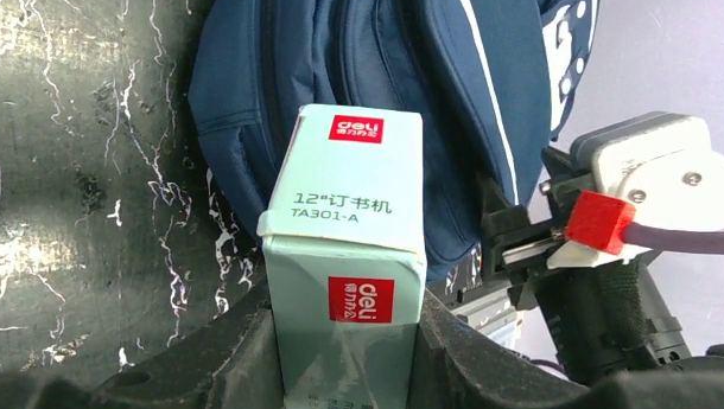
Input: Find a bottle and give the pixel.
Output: No bottle visible
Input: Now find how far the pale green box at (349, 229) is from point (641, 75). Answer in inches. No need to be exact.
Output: 29 inches
